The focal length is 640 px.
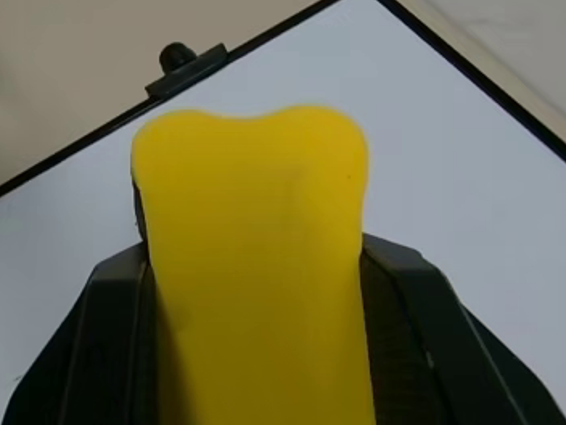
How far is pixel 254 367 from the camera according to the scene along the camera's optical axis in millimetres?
86

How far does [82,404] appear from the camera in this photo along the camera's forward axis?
6.2cm

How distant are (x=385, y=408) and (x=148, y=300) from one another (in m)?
0.034

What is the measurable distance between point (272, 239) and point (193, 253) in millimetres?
11

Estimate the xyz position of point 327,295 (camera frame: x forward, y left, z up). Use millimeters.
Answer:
(90, -6, -12)

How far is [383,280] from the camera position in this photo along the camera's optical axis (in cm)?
8.5

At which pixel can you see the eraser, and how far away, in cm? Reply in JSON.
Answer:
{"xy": [253, 224], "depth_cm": 9.2}

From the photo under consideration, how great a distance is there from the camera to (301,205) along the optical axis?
94 mm

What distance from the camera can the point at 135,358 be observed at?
6.9cm

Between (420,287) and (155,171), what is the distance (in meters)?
0.041

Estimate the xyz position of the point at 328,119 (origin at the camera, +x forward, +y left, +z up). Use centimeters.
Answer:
(10.2, -0.7, 1.5)

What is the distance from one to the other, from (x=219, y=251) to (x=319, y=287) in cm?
1.5

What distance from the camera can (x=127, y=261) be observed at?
0.298ft

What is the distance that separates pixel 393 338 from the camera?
8.1 cm

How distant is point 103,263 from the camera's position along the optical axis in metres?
0.092

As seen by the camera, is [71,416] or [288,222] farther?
[288,222]
